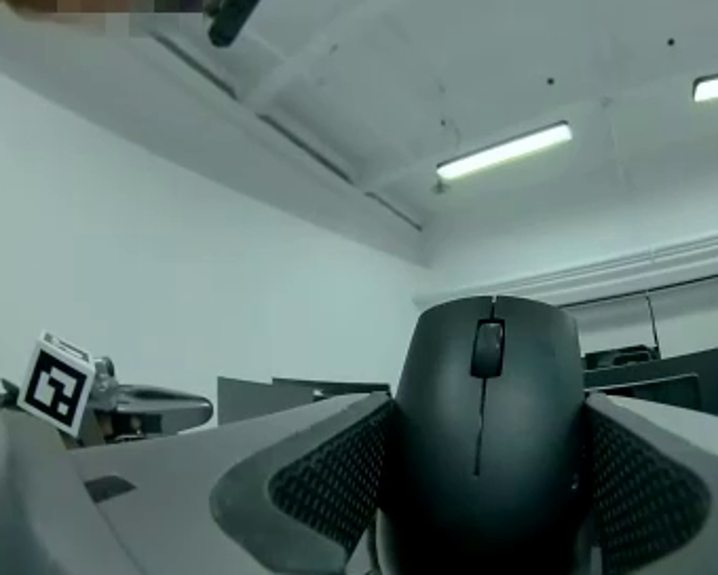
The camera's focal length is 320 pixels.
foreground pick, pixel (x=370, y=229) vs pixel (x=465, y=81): Pixel (x=465, y=81)
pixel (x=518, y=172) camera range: 316 centimeters
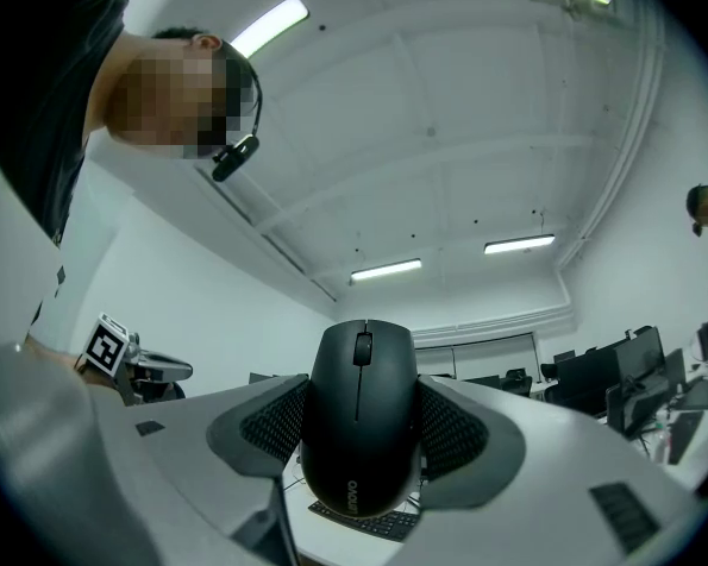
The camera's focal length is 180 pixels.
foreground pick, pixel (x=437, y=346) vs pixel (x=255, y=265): Pixel (x=255, y=265)
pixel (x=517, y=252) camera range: 293 centimeters
